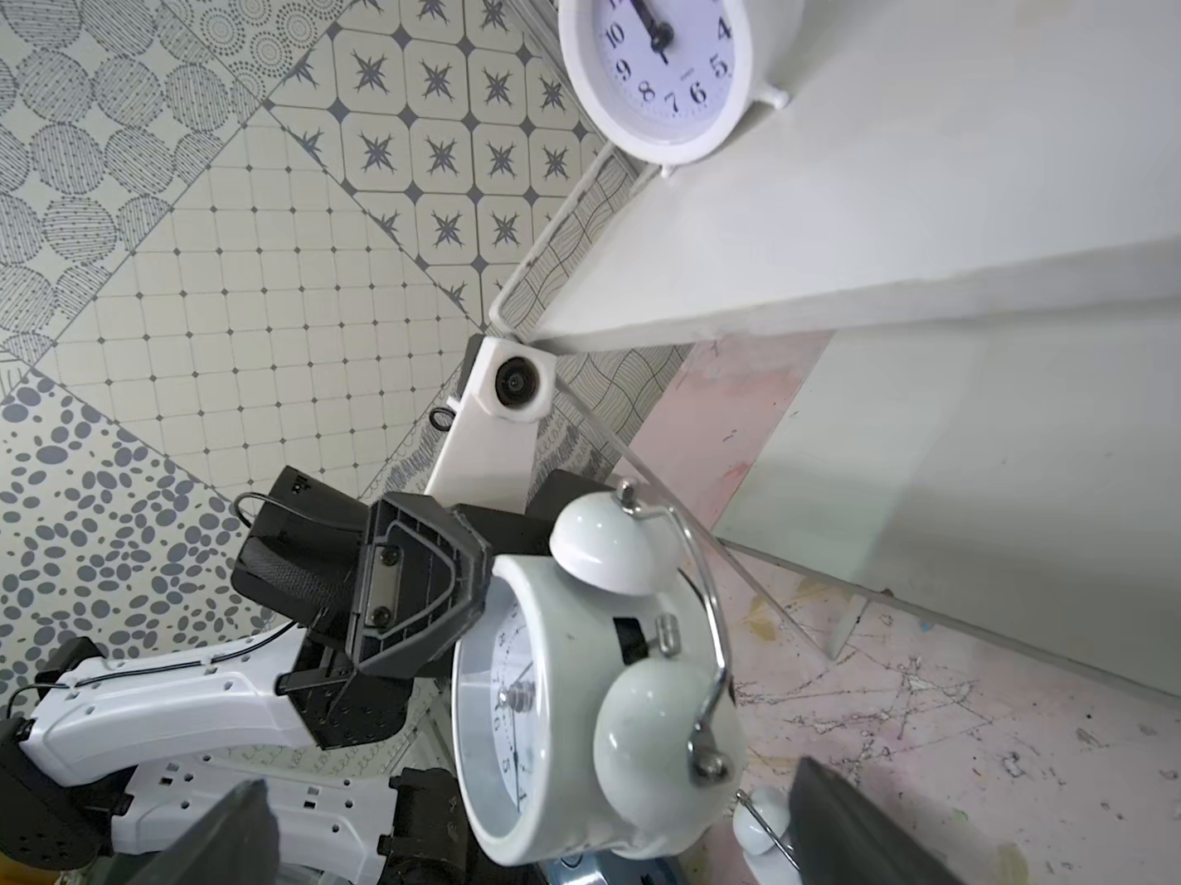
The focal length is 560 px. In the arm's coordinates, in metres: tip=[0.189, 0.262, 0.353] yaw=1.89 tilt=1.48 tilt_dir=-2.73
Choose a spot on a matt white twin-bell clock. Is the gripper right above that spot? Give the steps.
Matt white twin-bell clock: pixel (672, 64)
Spot straight below the gripper: (576, 832)
Offset right in the picture ≈ 0.110 m
Offset up in the picture ≈ 0.233 m
Picture right, in the arm's axes = (cos(yaw), sin(yaw)) = (cos(1.89), sin(1.89)) = (-0.314, 0.949)
Picture up, in the arm's axes = (-sin(yaw), cos(yaw)) = (-0.949, -0.314)
Move = offset right · picture right + offset up · picture up = 0.110 · (-0.314, 0.949) + 0.233 · (-0.949, -0.314) = (-0.256, 0.031) m
New position = tip + move = (0.189, 0.262) + (-0.256, 0.031) = (-0.067, 0.293) m
Length of the move = √((-0.256)² + 0.031²) = 0.258 m
Lined up (within 0.02 m)? 0.258 ≥ 0.02, so no
